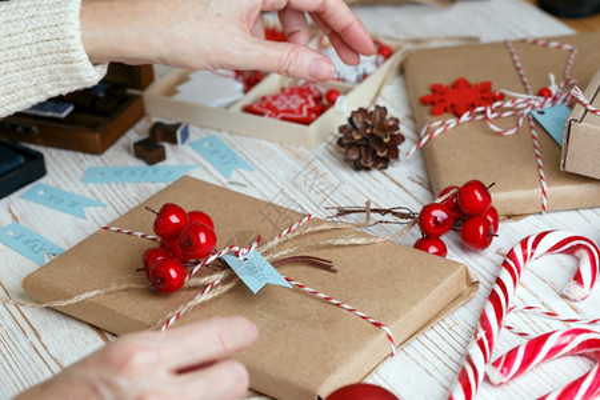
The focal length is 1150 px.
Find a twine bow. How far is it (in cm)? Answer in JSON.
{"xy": [515, 108], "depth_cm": 85.2}
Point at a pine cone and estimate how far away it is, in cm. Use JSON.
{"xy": [370, 139], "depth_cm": 83.0}
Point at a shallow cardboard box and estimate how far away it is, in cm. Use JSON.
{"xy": [259, 123], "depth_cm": 88.0}
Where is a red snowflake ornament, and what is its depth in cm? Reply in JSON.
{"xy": [460, 96], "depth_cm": 86.6}
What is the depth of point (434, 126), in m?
0.843
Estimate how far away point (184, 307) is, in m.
0.677
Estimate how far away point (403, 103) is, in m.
0.922
